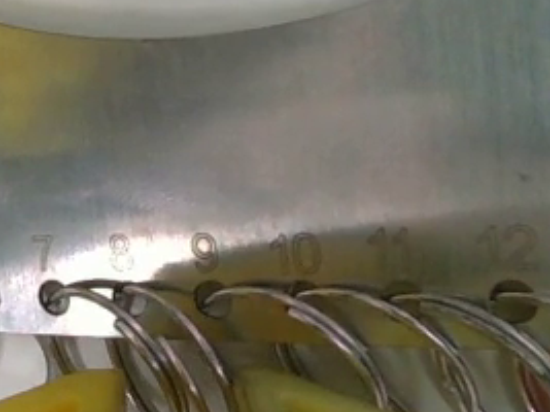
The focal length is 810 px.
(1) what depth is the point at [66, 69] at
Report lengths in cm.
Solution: Approximately 9.3 centimetres.
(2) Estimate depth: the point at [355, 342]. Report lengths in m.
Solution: Approximately 0.090 metres.
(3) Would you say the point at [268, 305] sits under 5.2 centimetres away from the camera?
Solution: No.
